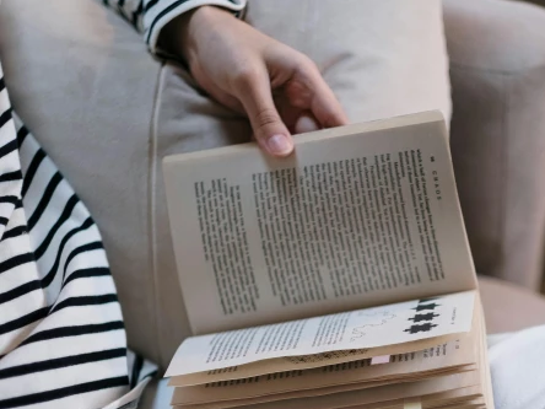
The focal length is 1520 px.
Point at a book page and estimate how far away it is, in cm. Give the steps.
Location: (318, 224)
Edge pixels: (176, 248), (458, 202)
Apparent span = sqrt((458 - 176)**2 + (248 - 202)**2) = 286 px
Physical span ~ 17.4 cm
Distance = focal length * physical span / apparent span = 1520 * 17.4 / 286 = 92.5 cm
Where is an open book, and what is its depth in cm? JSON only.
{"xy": [325, 296], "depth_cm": 93.4}
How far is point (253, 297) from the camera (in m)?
0.94
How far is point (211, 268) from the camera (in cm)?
93.3
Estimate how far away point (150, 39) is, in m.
0.99
